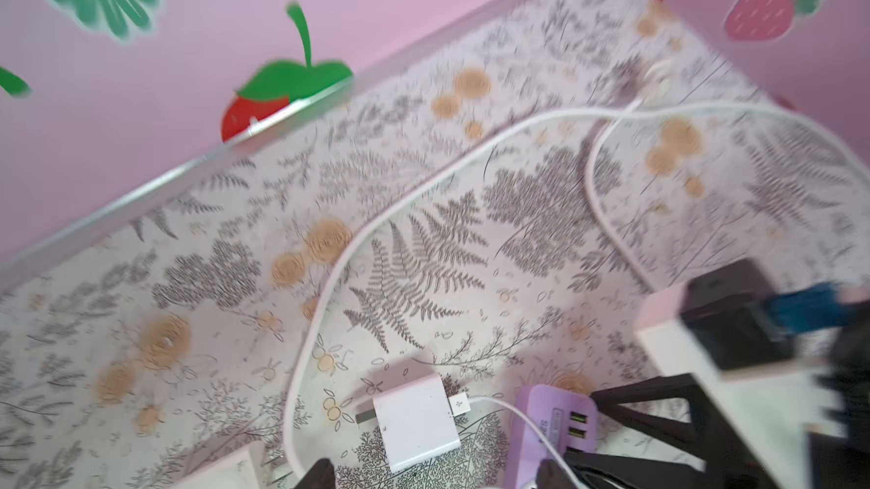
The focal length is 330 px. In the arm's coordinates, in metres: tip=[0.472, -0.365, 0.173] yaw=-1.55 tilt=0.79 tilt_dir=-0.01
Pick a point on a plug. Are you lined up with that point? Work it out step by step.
Plug: pixel (415, 422)
Where the gripper would land if lowered vertically: (430, 435)
Gap right in the picture ~ -0.010 m
Gap up in the picture ~ 0.008 m
Picture right, in the arm's axes = (cos(yaw), sin(yaw)) = (cos(-1.55), sin(-1.55)) = (0.021, -1.000)
Picture up, in the arm's axes = (-sin(yaw), cos(yaw)) = (1.000, 0.021)
Move = gap right * picture right + gap up * picture up = -0.010 * (0.021, -1.000) + 0.008 * (1.000, 0.021) = (0.008, 0.010) m
New position = tip + move = (0.472, -0.365) + (0.008, 0.010) = (0.480, -0.355) m
Distance to move = sqrt(0.008**2 + 0.010**2) = 0.013 m
Lined up (within 0.02 m)? 0.013 < 0.02, so yes
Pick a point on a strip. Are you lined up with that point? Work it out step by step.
Strip: pixel (553, 422)
Where the gripper would land if lowered vertically: (430, 435)
Gap right in the picture ~ 0.084 m
Gap up in the picture ~ 0.007 m
Picture right, in the arm's axes = (cos(yaw), sin(yaw)) = (cos(-1.55), sin(-1.55)) = (0.021, -1.000)
Picture up, in the arm's axes = (-sin(yaw), cos(yaw)) = (1.000, 0.021)
Move = gap right * picture right + gap up * picture up = 0.084 * (0.021, -1.000) + 0.007 * (1.000, 0.021) = (0.009, -0.084) m
New position = tip + move = (0.472, -0.365) + (0.009, -0.084) = (0.481, -0.449) m
Distance to move = sqrt(0.009**2 + (-0.084)**2) = 0.084 m
Lined up (within 0.02 m)? 0.084 >= 0.02, so no
